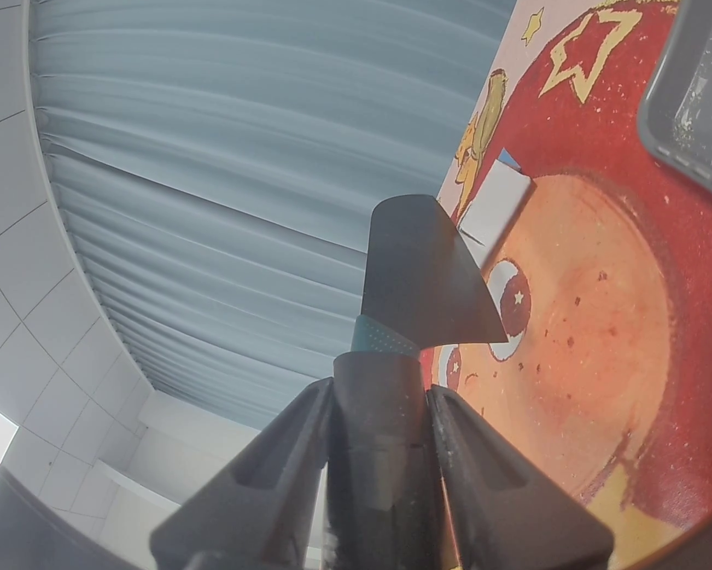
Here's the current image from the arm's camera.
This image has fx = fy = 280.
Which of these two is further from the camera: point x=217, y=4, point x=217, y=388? Point x=217, y=388 lies farther out.
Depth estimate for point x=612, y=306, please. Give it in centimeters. Approximately 8.3 centimetres.
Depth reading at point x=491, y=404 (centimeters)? That's 14.9 centimetres.
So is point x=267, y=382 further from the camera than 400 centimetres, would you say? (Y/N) N
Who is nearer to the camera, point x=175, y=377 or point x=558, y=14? Point x=558, y=14, by the look of it.
